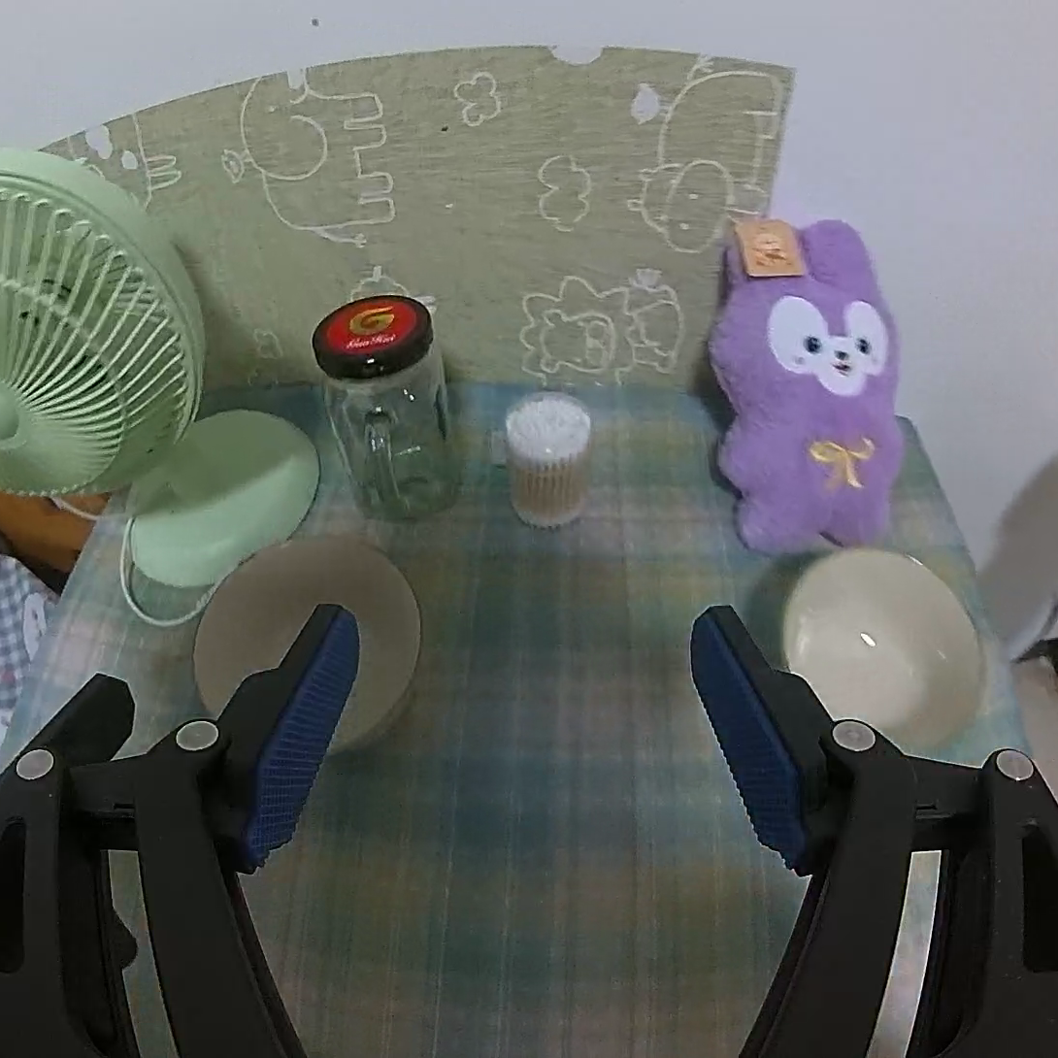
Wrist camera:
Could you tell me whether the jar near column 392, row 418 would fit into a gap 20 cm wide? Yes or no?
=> yes
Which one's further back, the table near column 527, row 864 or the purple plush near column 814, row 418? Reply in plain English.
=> The purple plush.
